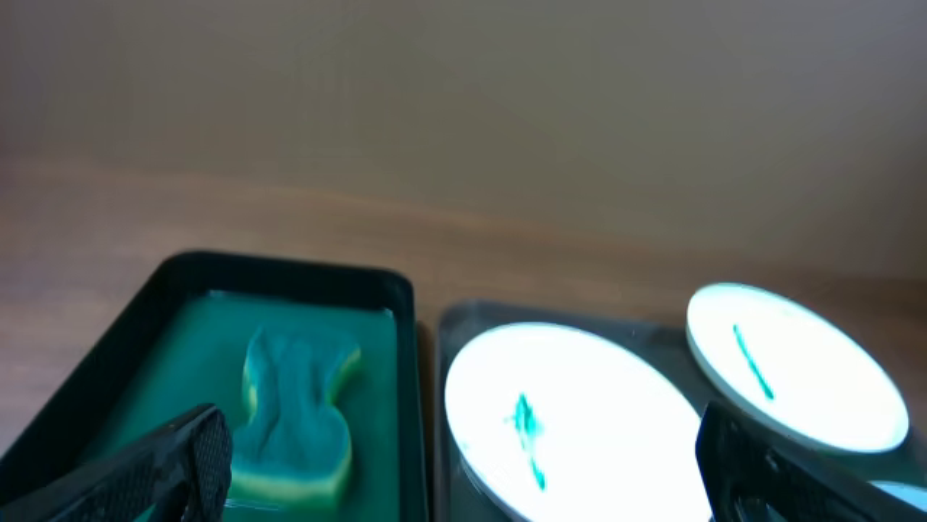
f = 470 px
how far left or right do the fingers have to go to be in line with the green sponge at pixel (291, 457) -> left 0.089m
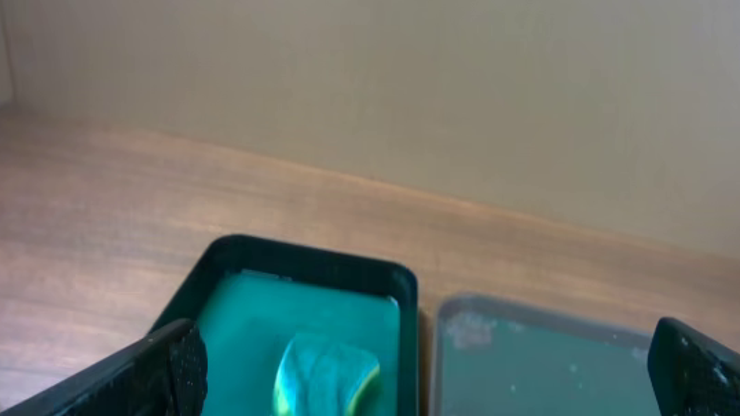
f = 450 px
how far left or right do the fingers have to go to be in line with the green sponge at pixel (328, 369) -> left 0.071m
